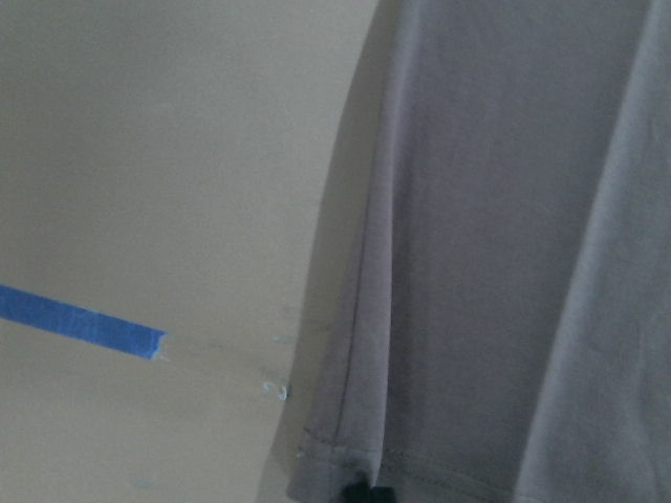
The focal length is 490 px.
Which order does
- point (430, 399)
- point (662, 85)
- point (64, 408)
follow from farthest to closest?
point (662, 85) > point (430, 399) > point (64, 408)

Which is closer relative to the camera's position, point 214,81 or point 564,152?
point 214,81

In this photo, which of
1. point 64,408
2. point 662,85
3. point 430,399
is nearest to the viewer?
point 64,408

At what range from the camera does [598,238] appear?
20.0 centimetres

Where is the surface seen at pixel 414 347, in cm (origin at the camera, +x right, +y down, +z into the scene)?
(3.0, 3.5, 18.4)

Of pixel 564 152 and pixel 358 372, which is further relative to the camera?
pixel 564 152

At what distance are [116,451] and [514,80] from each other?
202mm

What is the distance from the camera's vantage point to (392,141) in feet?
0.610

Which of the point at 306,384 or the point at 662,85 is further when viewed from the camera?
the point at 662,85

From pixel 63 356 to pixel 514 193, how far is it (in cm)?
17.5

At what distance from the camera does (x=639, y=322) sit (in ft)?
0.662

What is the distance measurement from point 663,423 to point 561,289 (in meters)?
0.071

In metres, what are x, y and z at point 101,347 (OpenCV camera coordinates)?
(-0.079, 0.031, 0.164)

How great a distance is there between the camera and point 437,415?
0.605ft

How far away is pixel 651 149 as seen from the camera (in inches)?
8.17

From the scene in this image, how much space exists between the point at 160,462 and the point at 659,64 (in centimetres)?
25.6

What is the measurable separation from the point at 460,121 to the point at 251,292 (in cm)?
10.5

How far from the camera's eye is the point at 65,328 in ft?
0.532

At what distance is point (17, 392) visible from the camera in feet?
0.521

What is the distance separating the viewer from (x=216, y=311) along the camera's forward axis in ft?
0.562

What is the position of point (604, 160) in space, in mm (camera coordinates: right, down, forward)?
(112, -39, 203)

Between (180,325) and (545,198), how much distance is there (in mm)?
149

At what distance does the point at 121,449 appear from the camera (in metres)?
0.163
